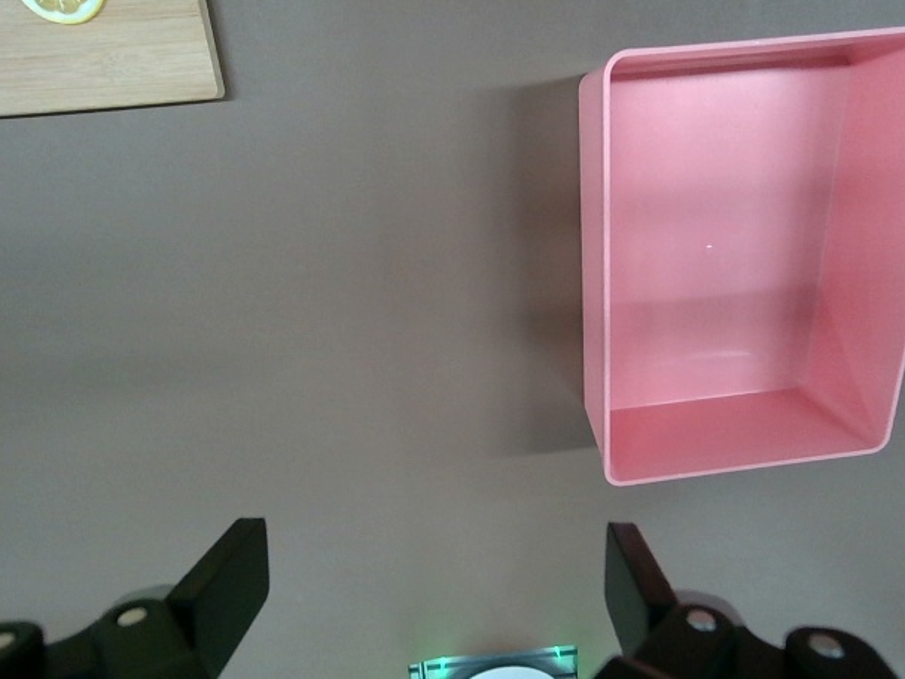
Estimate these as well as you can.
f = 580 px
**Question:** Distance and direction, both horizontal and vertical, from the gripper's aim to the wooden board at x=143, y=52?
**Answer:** You'd go 22.2 cm left and 22.1 cm up.

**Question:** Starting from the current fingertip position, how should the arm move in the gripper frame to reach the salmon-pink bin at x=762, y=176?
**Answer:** Estimate: 25.3 cm right, 14.6 cm up and 33.7 cm forward.

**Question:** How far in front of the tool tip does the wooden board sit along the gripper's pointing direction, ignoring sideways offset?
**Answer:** Something like 26.4 cm.

